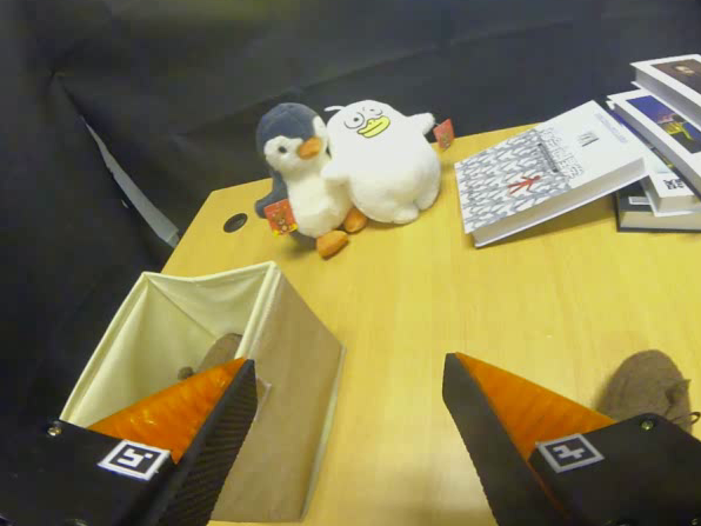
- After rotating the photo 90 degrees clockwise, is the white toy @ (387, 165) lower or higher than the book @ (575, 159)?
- higher
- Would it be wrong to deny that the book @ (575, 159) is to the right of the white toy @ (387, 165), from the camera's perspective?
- yes
